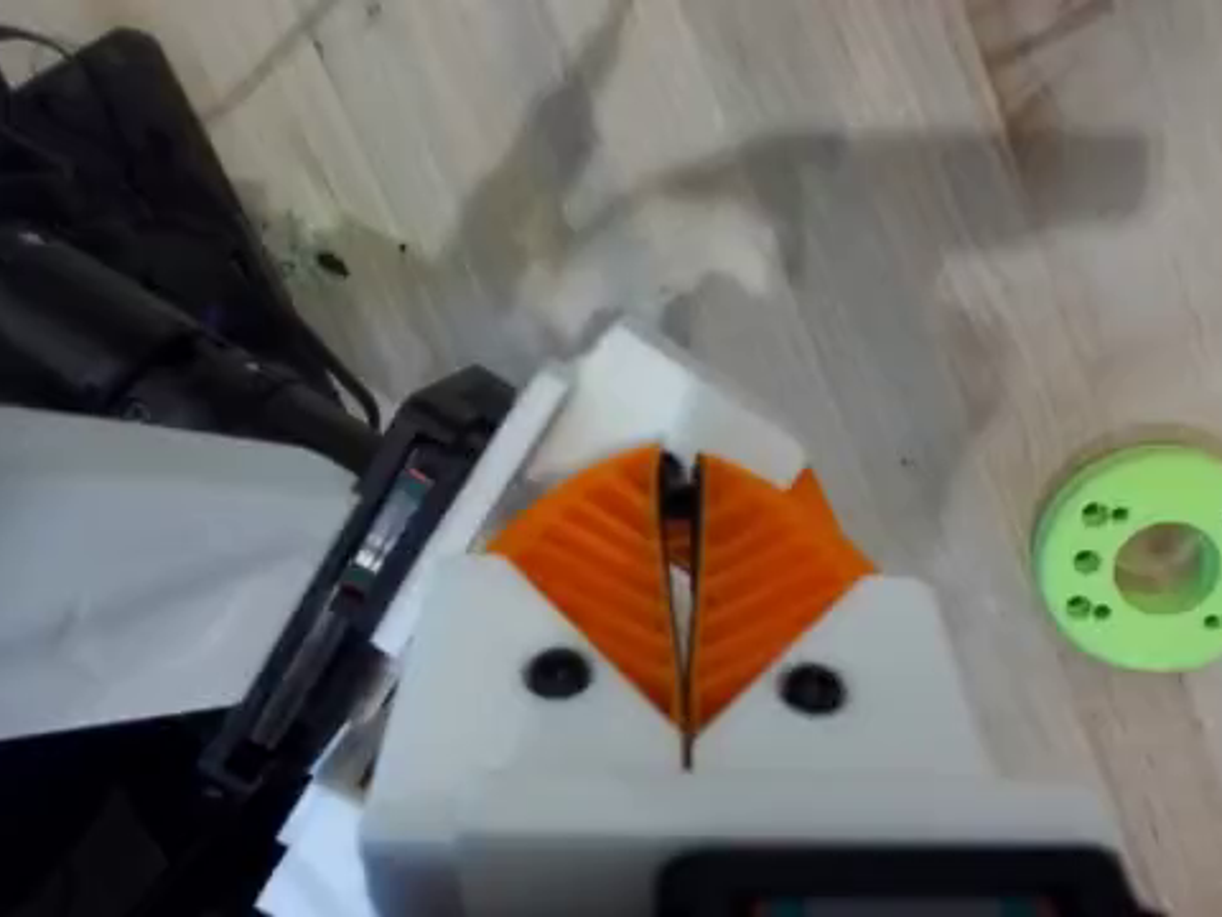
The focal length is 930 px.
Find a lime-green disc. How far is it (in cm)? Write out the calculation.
Location: (1159, 556)
Opposite edges: (1162, 447), (1162, 671)
Apparent size = 671 - 447 = 224 px
Physical size: about 9.0 cm
Depth = focal length * physical size / apparent size = 930 * 9.0 / 224 = 37.4 cm
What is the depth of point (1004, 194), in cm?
34.5
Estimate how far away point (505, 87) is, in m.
0.360
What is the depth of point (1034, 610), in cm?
38.4
